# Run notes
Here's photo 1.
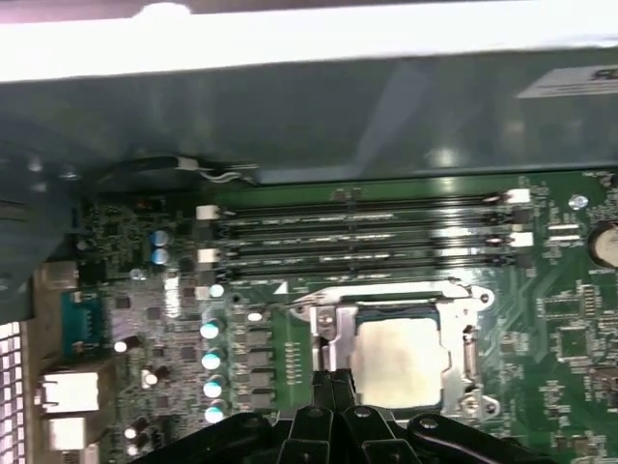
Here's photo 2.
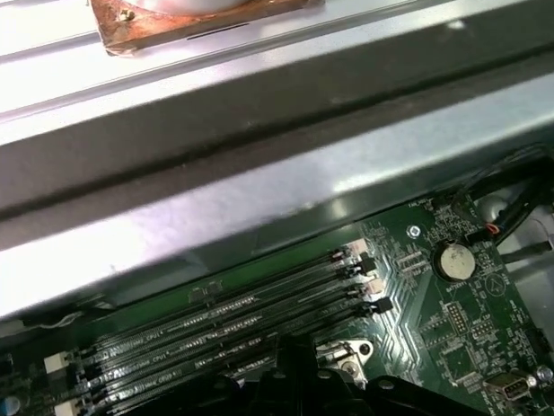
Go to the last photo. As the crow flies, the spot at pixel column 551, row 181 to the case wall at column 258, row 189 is 25.1 cm.
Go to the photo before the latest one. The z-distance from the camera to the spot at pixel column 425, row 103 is 9.9 cm.
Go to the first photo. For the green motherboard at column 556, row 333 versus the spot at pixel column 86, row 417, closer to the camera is the spot at pixel column 86, row 417.
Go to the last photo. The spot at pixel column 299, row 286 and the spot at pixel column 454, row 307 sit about 8.8 cm from each other.
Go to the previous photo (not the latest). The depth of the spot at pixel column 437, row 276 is 19.5 cm.
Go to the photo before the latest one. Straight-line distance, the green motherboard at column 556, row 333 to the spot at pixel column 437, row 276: 6.9 cm.
